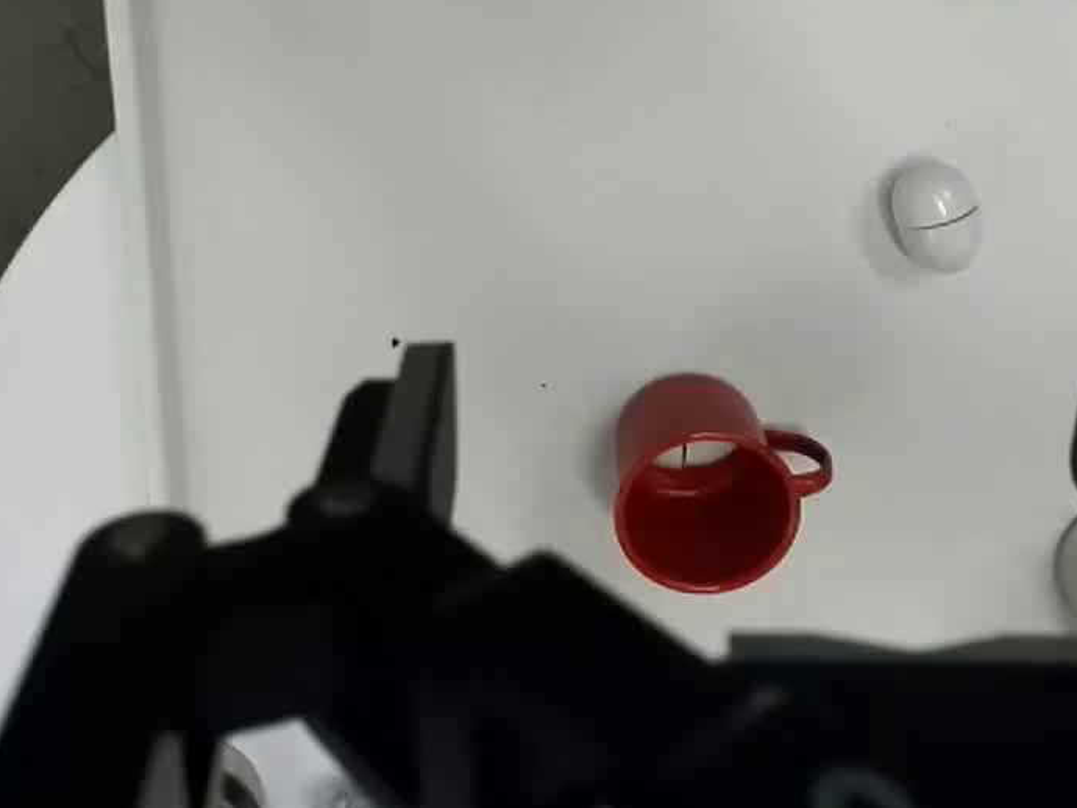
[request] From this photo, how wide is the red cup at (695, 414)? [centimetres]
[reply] 11.1 cm
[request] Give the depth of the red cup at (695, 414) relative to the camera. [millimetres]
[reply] 602 mm
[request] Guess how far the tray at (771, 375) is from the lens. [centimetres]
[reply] 62.9 cm
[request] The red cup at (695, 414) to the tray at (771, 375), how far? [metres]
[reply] 0.056 m
